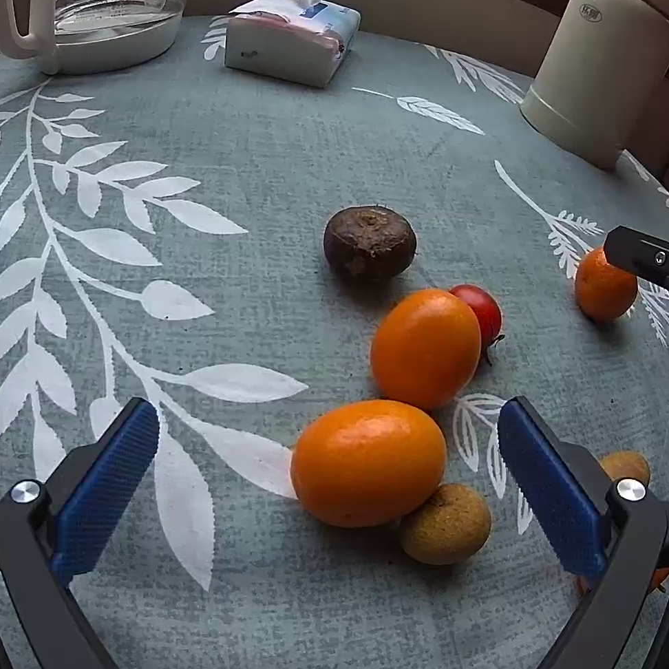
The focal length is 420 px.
[request] To list the red cherry tomato at pixel [487, 303] ahead of the dark brown fruit at pixel [369, 241] when naming things across the image from one edge to the other, which edge, right or left, do you begin at?
[reply] Right.
[request] If a person has spotted the orange oval fruit at pixel [369, 462], is looking leftward in the picture the right advice for finding the red cherry tomato at pixel [487, 303]?
[reply] No.
[request] If detections are sorted by top-left-origin y in ascending order, which comes first, the orange oval fruit at pixel [369, 462] or the dark brown fruit at pixel [369, 241]?
[reply] The dark brown fruit.
[request] If the right half of the photo were blacked out, could you still see the small tan round fruit at pixel [445, 530]?
[reply] No.
